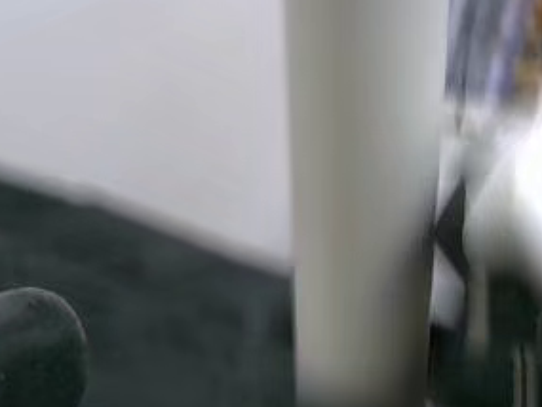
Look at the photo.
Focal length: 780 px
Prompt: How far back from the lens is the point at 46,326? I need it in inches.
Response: 3.4 in.

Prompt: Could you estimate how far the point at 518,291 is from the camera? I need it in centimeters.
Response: 15.1 cm.

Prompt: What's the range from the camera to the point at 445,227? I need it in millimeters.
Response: 175 mm.

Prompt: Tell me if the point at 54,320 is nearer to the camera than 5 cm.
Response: No.

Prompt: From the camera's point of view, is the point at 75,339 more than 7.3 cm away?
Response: Yes.

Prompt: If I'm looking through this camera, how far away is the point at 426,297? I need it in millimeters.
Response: 184 mm.

